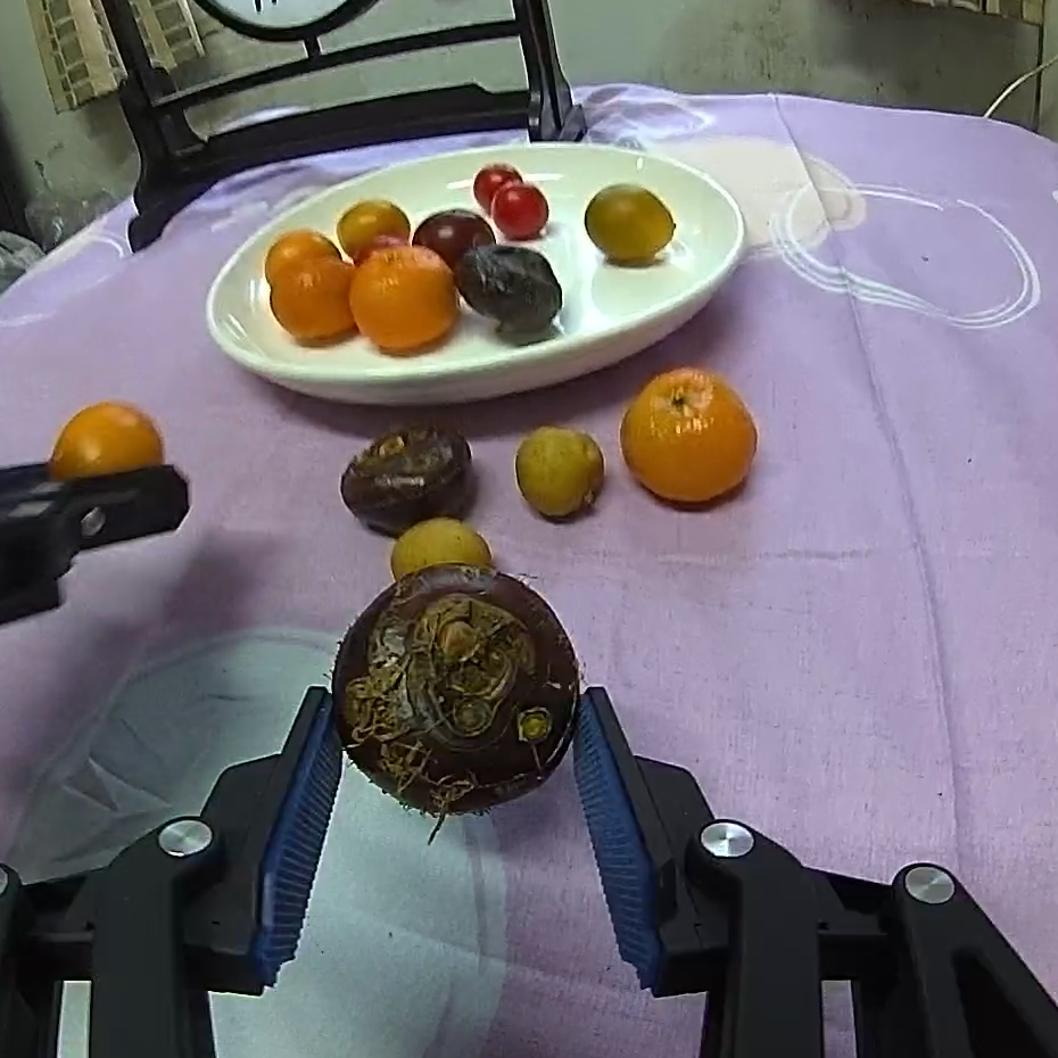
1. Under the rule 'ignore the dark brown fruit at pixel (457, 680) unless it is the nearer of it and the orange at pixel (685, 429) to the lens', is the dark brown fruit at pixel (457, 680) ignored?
no
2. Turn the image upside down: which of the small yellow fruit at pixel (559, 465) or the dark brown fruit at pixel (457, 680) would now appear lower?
the small yellow fruit
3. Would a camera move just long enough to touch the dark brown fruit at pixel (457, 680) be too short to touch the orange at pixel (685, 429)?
yes
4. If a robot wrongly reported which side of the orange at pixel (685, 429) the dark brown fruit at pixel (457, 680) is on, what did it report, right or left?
right
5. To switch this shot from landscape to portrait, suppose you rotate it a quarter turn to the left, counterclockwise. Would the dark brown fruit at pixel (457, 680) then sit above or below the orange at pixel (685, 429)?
below
